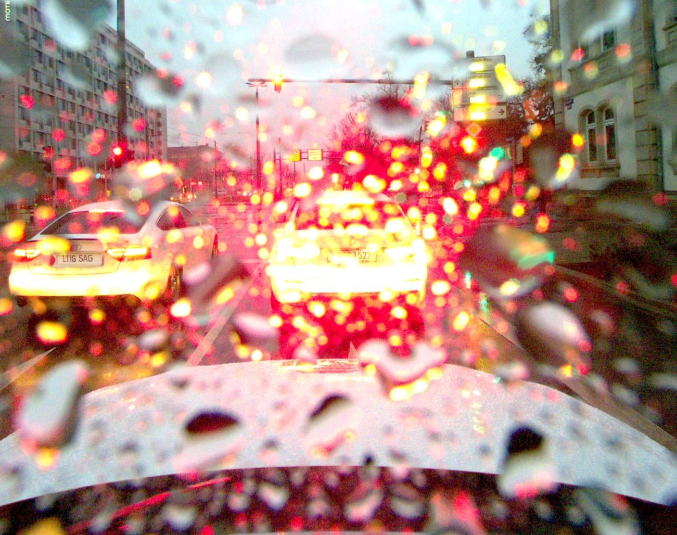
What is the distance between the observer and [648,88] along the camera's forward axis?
42.9 feet

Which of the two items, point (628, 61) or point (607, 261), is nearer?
point (607, 261)

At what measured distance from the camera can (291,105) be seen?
65.3 meters

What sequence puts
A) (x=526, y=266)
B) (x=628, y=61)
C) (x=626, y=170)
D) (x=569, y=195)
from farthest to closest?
(x=569, y=195) → (x=626, y=170) → (x=628, y=61) → (x=526, y=266)

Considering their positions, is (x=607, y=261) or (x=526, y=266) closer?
(x=607, y=261)

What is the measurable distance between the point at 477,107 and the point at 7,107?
61.9m

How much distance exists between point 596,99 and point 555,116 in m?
1.72

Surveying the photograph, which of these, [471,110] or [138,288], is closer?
[138,288]

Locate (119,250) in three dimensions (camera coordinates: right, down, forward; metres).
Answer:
(-2.45, -0.19, 5.09)

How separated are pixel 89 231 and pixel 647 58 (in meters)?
15.0

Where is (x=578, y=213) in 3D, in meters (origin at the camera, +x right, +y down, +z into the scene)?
(8.71, -2.04, 17.53)

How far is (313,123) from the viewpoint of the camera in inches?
2611

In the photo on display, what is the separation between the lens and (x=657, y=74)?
12.8m

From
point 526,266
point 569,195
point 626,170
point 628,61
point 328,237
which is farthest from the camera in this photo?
point 569,195

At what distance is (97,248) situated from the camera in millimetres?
5102

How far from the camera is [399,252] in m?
5.05

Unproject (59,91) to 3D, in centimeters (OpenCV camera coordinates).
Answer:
(-4183, -2565, 6390)

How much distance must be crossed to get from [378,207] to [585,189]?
14820 millimetres

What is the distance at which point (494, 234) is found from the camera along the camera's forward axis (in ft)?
45.8

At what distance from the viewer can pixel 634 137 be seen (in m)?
14.1

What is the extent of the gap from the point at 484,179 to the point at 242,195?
48.4 metres

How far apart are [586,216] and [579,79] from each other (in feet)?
16.0

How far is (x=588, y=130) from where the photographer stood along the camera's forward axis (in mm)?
16642
